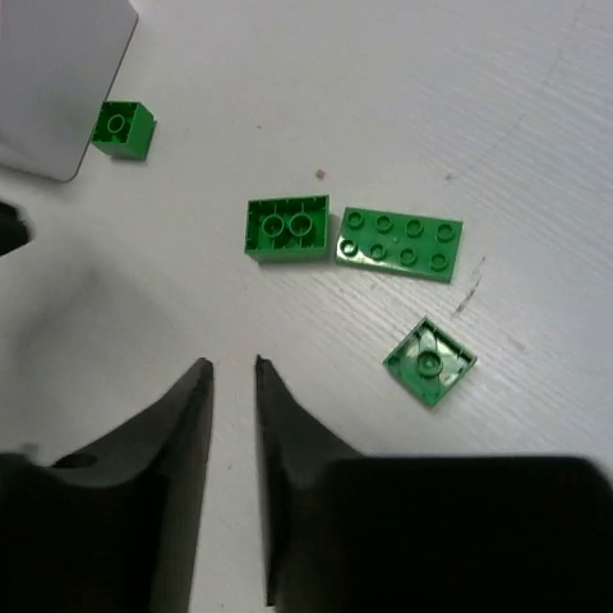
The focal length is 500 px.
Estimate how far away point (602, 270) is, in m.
0.242
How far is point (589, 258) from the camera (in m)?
0.245
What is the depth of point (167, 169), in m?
0.341
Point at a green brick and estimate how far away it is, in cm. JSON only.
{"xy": [399, 243], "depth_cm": 26.8}
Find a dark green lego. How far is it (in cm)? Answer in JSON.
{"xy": [123, 130], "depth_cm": 33.5}
